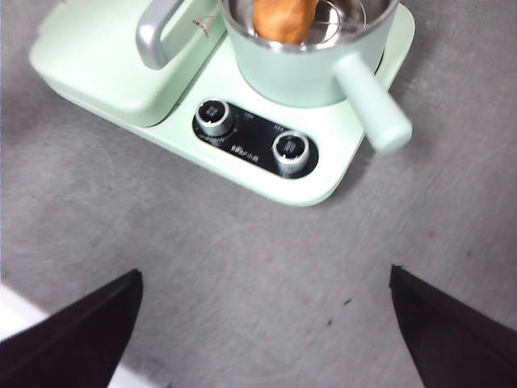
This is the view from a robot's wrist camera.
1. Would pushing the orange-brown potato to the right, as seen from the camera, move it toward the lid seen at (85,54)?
No.
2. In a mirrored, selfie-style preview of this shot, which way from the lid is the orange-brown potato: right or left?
Left.
